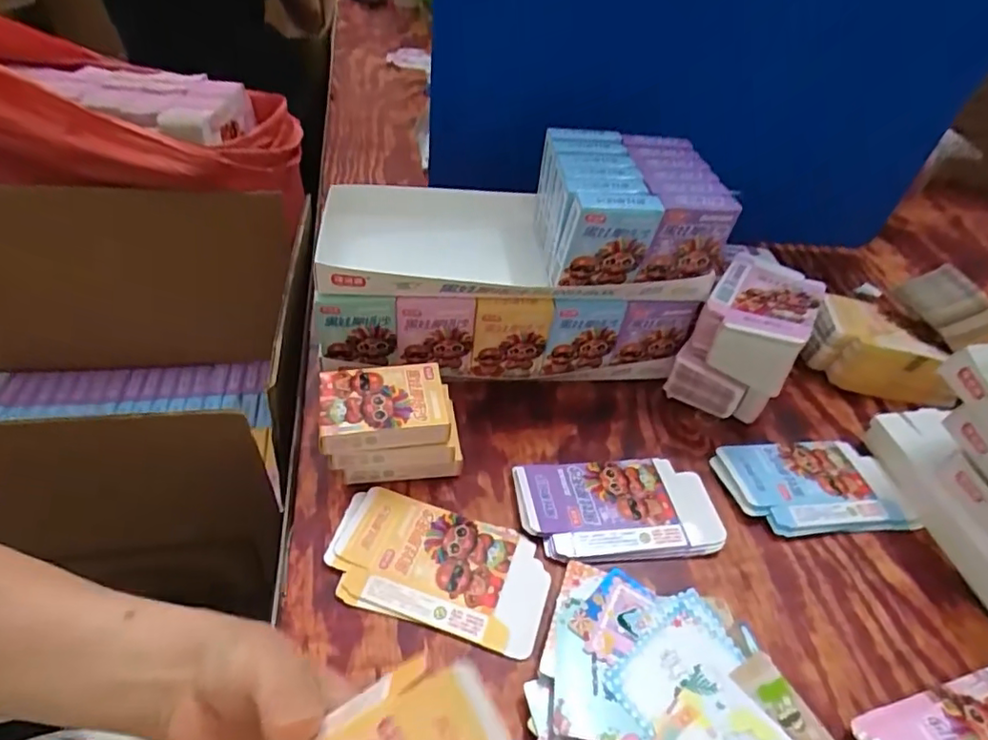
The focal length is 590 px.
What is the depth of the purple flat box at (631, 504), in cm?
46.1
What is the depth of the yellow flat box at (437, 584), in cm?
41.4
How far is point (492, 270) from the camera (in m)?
0.506
